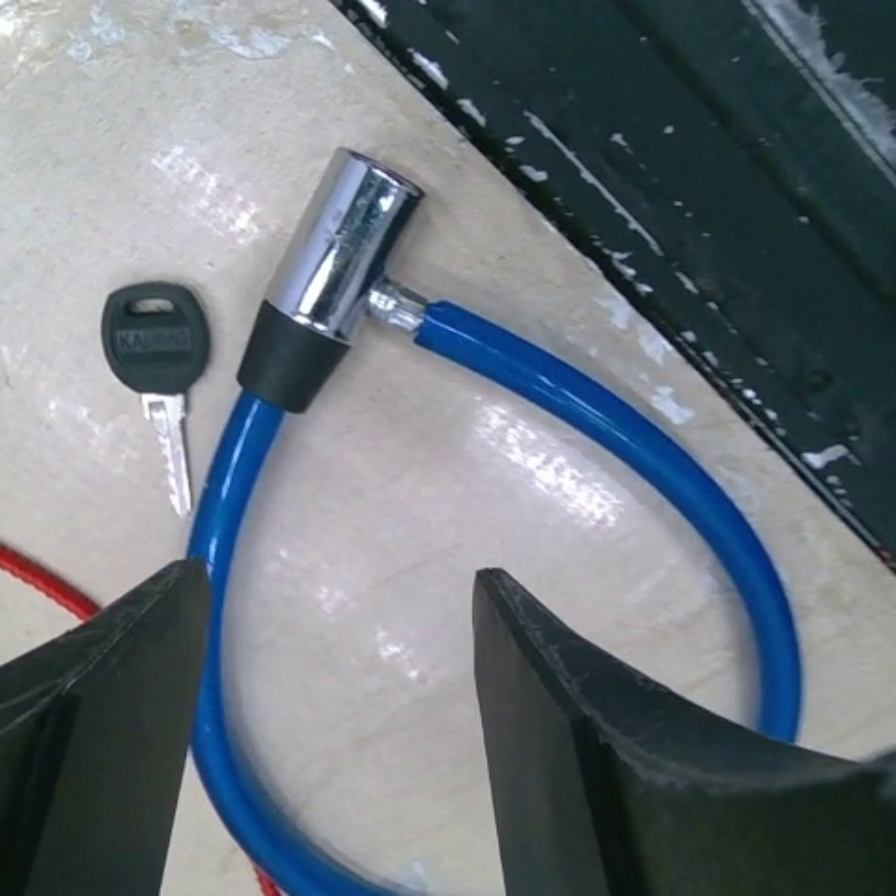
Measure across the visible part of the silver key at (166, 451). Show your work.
Physical span ≈ 2.8 cm
Edges: (163, 397), (170, 495)
Span in pixels = √((170 - 163)² + (495 - 397)²) = 98 px
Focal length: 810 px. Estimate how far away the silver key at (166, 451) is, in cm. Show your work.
Depth = focal length × physical span / span in pixels = 810 × 2.8 / 98 = 23.1 cm
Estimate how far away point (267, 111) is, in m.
0.193
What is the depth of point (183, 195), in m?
0.198
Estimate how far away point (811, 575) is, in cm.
23.1
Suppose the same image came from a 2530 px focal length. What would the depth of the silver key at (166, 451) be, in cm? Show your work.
Depth = focal length × physical span / span in pixels = 2530 × 2.8 / 98 = 72.3 cm
